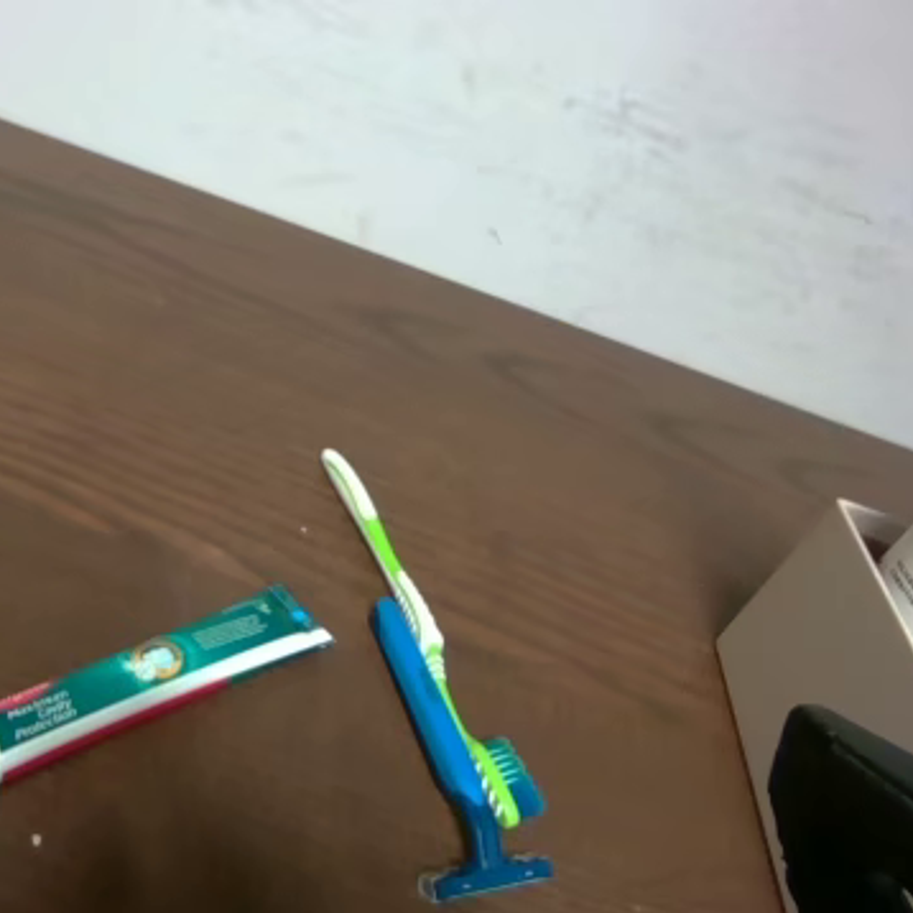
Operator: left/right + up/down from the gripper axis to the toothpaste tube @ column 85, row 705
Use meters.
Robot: 0.080m to the left and 0.096m down.
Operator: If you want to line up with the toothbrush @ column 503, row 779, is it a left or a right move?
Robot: Right.
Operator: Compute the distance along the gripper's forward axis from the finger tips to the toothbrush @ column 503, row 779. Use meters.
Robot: Approx. 0.129m.
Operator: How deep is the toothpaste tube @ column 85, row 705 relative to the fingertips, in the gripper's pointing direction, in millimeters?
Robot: Approx. 113mm.
